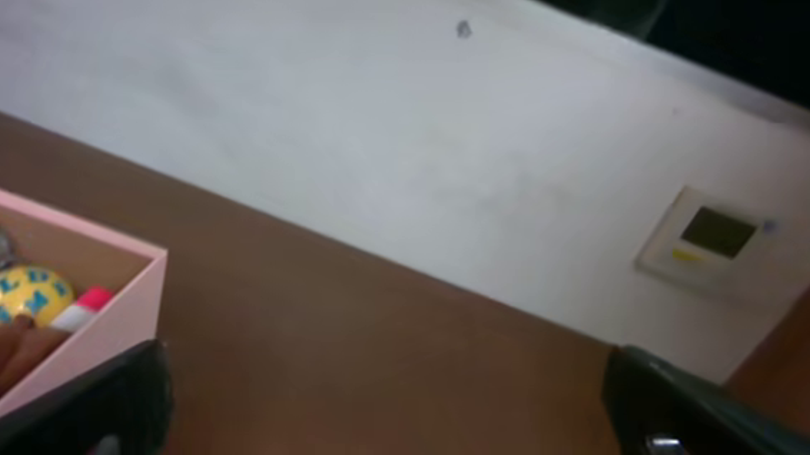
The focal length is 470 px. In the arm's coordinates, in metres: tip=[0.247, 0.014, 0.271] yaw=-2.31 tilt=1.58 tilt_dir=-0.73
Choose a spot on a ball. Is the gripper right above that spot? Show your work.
Ball: at (27, 291)
Spot straight below the gripper: below the image
Error right in the image ≈ -0.213 m
Error up in the image ≈ 0.209 m
Image right, in the arm's axes = (cos(yaw), sin(yaw)) = (cos(-2.31), sin(-2.31)) = (-0.674, -0.739)
Image up, in the arm's axes = (-sin(yaw), cos(yaw)) = (0.739, -0.674)
Move = error right × image right + error up × image up = -0.213 × (-0.674, -0.739) + 0.209 × (0.739, -0.674) = (0.298, 0.017) m
Goal = tip + move = (0.247, 0.014) + (0.298, 0.017) = (0.545, 0.031) m
Length of the move = √(0.298² + 0.017²) = 0.298 m
Lined up (within 0.02 m)? 0.298 ≥ 0.02, so no
